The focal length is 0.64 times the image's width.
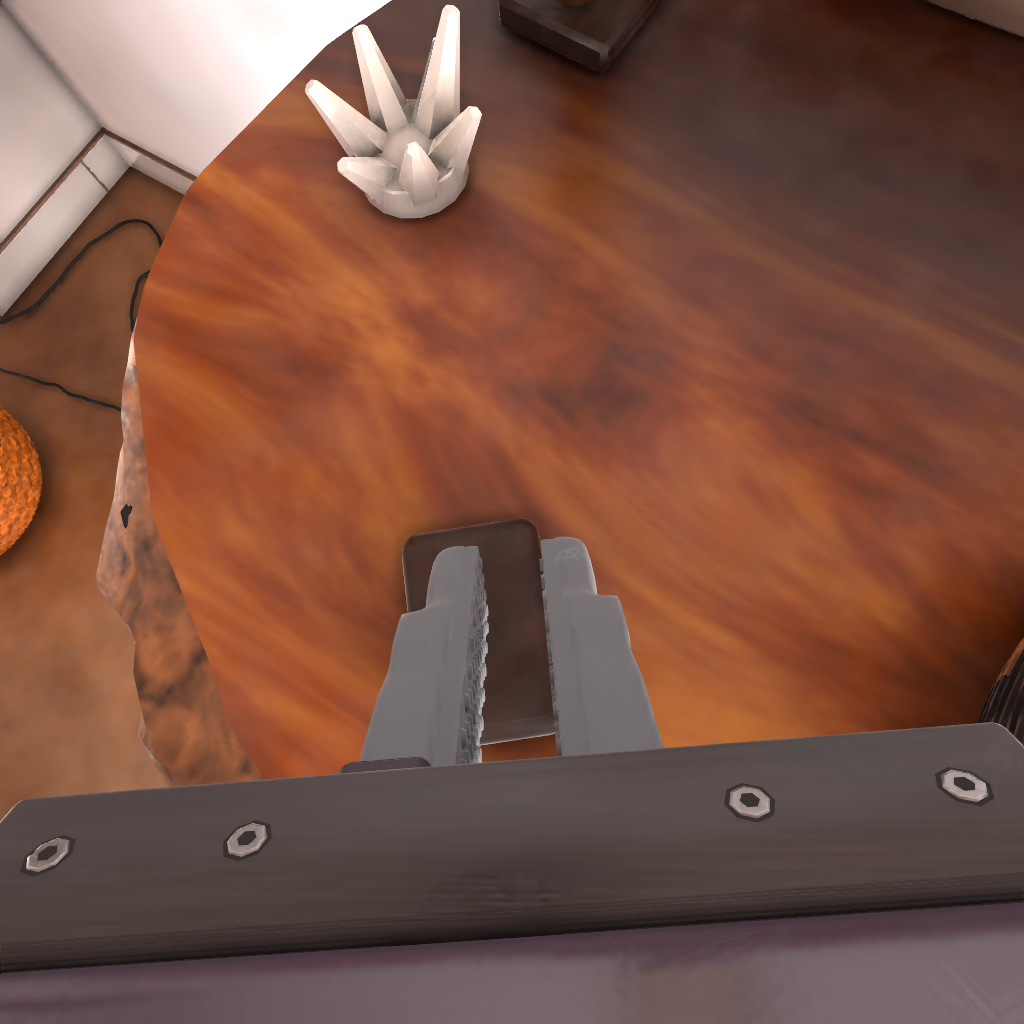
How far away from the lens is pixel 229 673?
303 mm

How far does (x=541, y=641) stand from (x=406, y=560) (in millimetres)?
66

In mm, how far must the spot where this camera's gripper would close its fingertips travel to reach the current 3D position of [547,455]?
163

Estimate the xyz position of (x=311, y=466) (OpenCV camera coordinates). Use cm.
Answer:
(-9.7, -2.2, 32.5)

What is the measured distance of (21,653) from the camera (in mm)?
1129

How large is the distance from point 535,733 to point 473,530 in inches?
3.36

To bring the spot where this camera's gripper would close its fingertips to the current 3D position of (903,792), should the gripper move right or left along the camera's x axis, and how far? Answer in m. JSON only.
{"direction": "right", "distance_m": 0.038}

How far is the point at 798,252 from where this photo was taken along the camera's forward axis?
0.34 metres

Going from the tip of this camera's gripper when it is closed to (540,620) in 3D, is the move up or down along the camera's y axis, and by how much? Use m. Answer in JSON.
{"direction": "down", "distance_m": 0.028}

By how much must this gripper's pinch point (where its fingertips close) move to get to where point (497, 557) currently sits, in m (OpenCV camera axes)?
(-0.006, 0.003, 0.115)

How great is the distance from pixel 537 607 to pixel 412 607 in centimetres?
5.2

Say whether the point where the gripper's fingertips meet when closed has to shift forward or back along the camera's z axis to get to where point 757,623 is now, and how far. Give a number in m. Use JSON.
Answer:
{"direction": "forward", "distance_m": 0.131}

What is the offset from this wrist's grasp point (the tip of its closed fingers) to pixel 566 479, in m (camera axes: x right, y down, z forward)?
(0.025, -0.031, 0.153)

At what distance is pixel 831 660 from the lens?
289 millimetres

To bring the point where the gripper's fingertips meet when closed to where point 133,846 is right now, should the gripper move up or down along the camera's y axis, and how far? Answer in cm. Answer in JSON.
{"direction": "down", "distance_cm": 1.8}

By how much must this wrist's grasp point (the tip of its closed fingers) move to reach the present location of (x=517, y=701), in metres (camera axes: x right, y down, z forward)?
(0.002, 0.058, 0.100)

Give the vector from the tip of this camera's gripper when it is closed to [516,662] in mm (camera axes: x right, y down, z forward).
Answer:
(1, 44, 104)

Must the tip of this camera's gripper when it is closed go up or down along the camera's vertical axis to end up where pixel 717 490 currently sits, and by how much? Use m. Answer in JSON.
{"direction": "up", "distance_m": 0.026}

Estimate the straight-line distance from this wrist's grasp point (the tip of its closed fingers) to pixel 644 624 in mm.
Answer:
150

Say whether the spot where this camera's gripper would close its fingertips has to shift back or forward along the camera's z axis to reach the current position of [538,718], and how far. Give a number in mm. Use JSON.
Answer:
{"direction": "forward", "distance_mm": 98}
